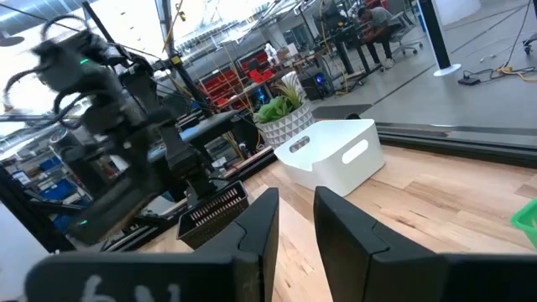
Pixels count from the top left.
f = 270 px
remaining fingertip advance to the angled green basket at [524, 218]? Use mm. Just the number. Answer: 89
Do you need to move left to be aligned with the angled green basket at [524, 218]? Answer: no
